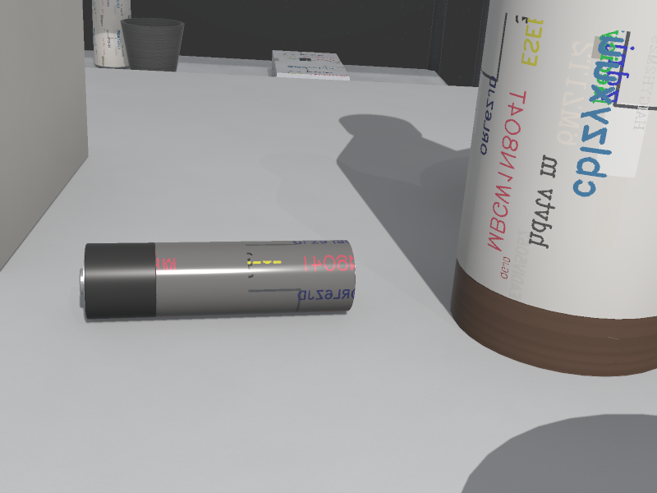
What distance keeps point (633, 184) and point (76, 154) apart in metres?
0.205

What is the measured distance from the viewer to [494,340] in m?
0.207

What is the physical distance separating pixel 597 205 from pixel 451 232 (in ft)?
0.325

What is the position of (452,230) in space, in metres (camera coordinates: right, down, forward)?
(0.041, -0.005, 0.284)

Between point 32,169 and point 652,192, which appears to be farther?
point 32,169

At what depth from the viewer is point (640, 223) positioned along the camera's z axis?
0.609 feet

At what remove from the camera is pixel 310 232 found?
10.78 inches

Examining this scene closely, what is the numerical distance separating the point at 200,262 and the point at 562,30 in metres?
0.096

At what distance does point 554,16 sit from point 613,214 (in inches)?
1.72

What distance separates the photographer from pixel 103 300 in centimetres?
20.0

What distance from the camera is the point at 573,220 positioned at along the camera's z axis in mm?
187

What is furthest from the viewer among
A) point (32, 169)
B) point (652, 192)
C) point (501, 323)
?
point (32, 169)

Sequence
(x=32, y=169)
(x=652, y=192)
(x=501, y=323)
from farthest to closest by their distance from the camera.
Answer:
(x=32, y=169)
(x=501, y=323)
(x=652, y=192)

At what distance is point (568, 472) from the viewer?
164 millimetres

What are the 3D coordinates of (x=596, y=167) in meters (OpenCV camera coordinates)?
(0.057, -0.017, 0.182)

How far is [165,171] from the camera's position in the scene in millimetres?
323

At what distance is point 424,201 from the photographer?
310 millimetres

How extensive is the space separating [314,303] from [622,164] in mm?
79

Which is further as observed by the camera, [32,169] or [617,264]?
[32,169]

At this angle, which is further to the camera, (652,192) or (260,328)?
(260,328)

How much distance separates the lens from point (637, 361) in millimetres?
200

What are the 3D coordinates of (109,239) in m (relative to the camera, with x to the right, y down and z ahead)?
(-0.065, -0.002, 0.257)

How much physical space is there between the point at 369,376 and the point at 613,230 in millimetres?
62
